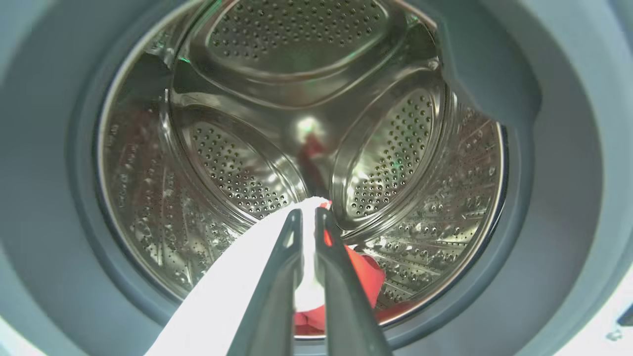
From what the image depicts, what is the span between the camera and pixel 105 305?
0.181 m

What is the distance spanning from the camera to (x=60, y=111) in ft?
0.486

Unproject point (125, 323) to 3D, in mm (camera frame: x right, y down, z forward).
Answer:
(-154, 106, 187)

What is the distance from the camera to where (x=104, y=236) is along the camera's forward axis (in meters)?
0.204

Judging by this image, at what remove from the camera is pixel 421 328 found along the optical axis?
18.8cm

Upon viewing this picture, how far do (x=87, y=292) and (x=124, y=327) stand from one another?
3.9cm

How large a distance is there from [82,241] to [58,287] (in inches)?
1.59

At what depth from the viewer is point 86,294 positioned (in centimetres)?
17.1

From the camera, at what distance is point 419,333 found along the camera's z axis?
7.40 inches

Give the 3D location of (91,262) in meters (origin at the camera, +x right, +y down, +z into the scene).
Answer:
(-0.180, 0.057, 0.185)

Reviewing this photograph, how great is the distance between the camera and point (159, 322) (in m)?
0.210

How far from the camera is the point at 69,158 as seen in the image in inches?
6.78

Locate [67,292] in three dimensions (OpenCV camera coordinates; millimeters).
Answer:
(-174, 70, 158)

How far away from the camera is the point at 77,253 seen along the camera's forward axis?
0.577 feet

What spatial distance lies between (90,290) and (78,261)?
0.078 feet
